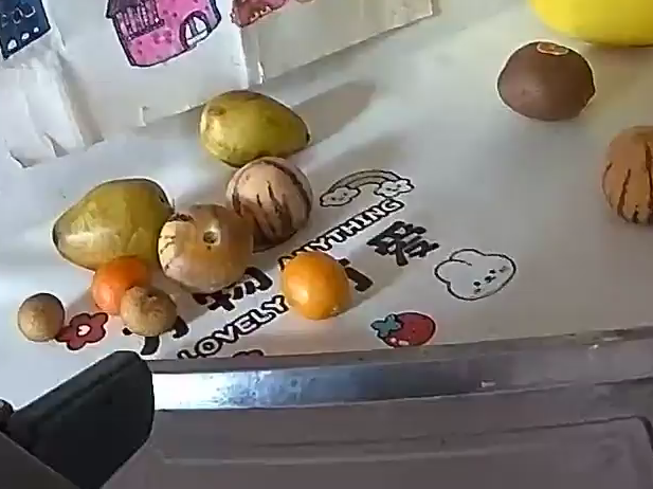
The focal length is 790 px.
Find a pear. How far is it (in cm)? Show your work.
Position in the image: (243, 124)
Edge pixels: (200, 137), (297, 114)
Apparent span = √((297 - 200)² + (137 - 114)²) = 100 px
Actual span ≈ 6.7 cm
Depth = focal length · actual span / apparent span = 790 · 6.7 / 100 = 52.9 cm
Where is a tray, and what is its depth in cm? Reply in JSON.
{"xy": [538, 454], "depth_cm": 30.5}
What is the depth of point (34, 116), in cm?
47.4
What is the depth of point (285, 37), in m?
0.583
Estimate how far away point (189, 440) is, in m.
0.329
